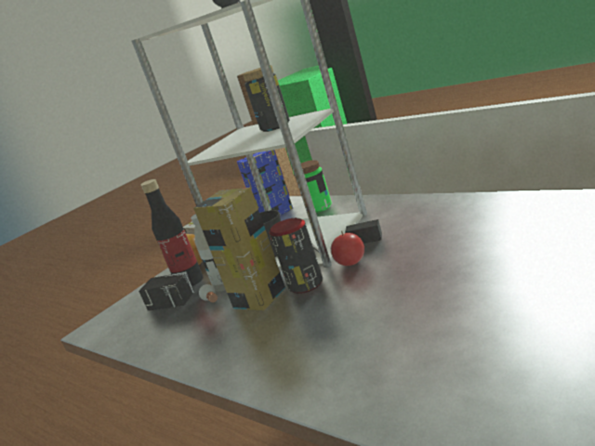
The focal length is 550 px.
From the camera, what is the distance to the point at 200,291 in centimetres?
103.9

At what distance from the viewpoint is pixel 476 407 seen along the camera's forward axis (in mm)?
602

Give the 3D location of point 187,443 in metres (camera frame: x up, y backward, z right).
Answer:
(-0.700, -1.729, -0.349)

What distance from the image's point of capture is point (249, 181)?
1.32m

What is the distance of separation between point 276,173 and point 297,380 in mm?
700

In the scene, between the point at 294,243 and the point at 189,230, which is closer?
the point at 294,243

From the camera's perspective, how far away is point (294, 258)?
934 mm

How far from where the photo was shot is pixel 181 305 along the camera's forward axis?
1062 mm

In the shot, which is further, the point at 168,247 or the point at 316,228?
the point at 168,247

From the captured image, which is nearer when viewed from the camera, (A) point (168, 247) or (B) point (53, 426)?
(A) point (168, 247)

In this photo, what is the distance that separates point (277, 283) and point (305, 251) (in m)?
0.09

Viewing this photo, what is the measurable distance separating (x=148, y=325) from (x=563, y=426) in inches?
28.79

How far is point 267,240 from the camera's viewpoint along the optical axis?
962 mm

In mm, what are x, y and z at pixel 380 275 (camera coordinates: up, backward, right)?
(-90, -939, 143)

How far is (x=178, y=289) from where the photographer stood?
1.05 meters

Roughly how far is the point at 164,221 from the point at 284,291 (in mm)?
288

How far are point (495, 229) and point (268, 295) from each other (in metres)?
0.42

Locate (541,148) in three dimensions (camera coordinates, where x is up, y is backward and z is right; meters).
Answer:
(0.169, -1.232, 0.552)

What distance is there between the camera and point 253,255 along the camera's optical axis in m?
0.93

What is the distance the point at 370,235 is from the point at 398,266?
13.1cm

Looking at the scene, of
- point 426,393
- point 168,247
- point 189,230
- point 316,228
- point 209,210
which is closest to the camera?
point 426,393

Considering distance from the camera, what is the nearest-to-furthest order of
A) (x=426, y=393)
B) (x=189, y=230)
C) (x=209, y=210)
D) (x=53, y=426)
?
(x=426, y=393) < (x=209, y=210) < (x=189, y=230) < (x=53, y=426)

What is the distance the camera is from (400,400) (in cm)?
64.8
